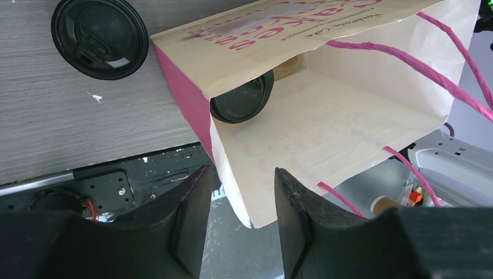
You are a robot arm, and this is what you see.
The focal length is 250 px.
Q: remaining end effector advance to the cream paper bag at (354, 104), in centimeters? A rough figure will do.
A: Something like 14 centimeters.
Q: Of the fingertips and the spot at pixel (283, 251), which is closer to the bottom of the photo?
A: The spot at pixel (283, 251) is nearer the bottom of the photo than the fingertips.
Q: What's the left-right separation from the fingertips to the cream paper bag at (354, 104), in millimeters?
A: It's 129 millimeters right.
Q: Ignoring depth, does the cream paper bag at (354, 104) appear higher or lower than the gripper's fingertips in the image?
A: In the image, the cream paper bag at (354, 104) appears higher than the gripper's fingertips.
